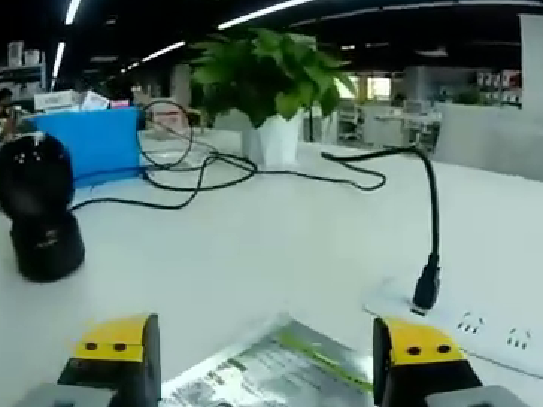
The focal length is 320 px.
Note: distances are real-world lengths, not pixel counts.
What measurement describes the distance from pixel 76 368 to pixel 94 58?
264.99 inches

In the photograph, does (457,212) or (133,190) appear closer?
(457,212)

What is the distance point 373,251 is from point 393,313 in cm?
10.4

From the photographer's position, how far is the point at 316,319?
218 millimetres

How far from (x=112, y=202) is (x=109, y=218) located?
0.080 meters

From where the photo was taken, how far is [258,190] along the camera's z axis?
0.533m

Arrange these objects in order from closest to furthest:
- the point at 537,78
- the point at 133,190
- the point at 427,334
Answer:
the point at 427,334 → the point at 133,190 → the point at 537,78

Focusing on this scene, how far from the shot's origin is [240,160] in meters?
0.757

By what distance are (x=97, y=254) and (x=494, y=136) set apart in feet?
2.834

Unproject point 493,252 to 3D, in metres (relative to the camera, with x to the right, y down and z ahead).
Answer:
(0.237, 0.060, 0.279)

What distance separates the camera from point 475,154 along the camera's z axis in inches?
27.46

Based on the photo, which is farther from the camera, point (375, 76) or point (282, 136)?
point (375, 76)

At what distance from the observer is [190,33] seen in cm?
487.2

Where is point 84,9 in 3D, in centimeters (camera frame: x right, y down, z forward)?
(-309.1, -302.5, 373.7)

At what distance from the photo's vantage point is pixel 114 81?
210.03 inches

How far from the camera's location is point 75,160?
1.692 feet

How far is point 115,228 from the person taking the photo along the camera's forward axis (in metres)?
0.372

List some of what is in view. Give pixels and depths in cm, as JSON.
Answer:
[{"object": "smooth white table", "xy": [231, 249], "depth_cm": 32.8}]
